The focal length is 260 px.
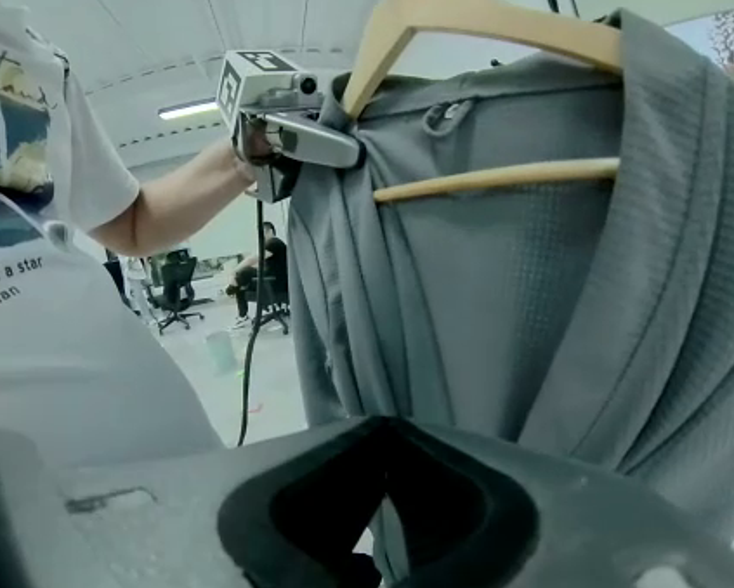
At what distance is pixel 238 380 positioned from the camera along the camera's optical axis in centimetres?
189.6

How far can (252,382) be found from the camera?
186.2cm

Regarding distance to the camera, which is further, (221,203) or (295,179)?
(221,203)

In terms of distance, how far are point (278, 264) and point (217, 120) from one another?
2526 millimetres

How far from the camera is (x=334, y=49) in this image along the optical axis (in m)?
1.953

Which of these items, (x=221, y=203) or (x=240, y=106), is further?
(x=221, y=203)

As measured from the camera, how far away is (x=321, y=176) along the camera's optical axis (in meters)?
0.228

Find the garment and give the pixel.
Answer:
(578, 311)

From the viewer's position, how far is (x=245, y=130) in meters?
0.217

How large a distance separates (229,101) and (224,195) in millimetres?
141

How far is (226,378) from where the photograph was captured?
6.301 ft

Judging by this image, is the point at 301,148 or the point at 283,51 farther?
the point at 283,51

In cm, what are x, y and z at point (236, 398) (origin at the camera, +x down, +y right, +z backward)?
(72.9, -91.7, -169.9)

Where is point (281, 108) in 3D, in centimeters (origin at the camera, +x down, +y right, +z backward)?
(-17.8, -8.5, -21.6)

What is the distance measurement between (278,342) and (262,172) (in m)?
2.402

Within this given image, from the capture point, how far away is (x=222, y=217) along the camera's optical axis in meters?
3.585

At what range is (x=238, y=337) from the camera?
8.431ft

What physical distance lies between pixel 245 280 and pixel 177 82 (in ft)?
6.884
